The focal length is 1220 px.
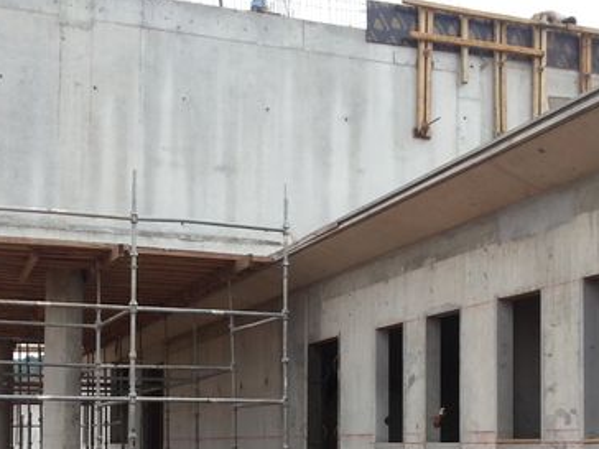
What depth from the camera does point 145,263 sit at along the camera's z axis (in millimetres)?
15558

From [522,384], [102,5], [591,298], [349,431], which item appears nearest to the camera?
[591,298]

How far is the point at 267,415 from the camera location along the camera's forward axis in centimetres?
1744

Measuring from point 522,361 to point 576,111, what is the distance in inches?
148

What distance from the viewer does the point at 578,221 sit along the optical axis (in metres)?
10.4

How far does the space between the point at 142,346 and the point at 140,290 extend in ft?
24.7

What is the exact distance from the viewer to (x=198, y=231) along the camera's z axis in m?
18.1

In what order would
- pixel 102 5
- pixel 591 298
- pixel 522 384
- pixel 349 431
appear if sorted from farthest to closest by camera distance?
pixel 102 5 > pixel 349 431 > pixel 522 384 > pixel 591 298

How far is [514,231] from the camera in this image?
1135cm

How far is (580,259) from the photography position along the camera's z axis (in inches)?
406

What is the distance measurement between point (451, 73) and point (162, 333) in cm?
745

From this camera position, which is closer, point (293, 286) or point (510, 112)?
point (293, 286)

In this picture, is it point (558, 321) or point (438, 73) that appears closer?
point (558, 321)

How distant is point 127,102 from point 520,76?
7.03 m

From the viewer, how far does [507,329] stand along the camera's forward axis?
11.6 metres

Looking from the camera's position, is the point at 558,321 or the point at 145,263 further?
the point at 145,263

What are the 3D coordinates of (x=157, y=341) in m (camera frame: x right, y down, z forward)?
(-2.82, 2.32, 24.03)

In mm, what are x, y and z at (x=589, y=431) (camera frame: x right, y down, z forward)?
(2405, 1718, 10098)

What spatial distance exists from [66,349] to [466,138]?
26.2 feet

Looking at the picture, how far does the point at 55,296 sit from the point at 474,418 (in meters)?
6.61

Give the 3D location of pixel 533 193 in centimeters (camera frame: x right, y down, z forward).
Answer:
(210, -28, 1102)

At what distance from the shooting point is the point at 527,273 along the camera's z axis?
11091 millimetres

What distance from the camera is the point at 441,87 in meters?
20.3
